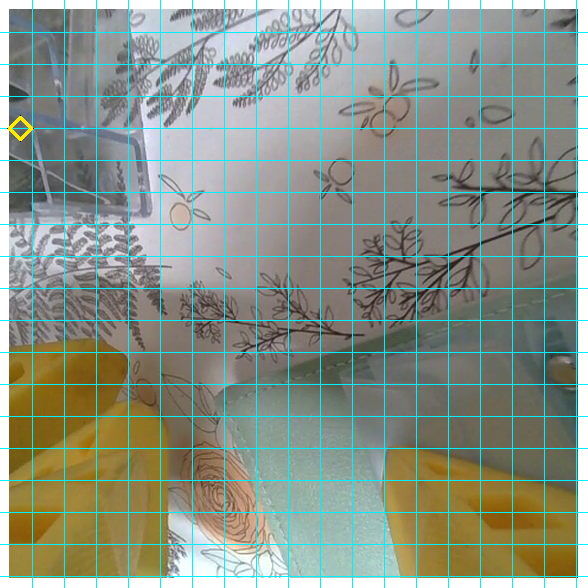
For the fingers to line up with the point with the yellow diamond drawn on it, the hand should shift 2.4 in left.
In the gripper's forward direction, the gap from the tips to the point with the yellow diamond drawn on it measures 2.0 in.
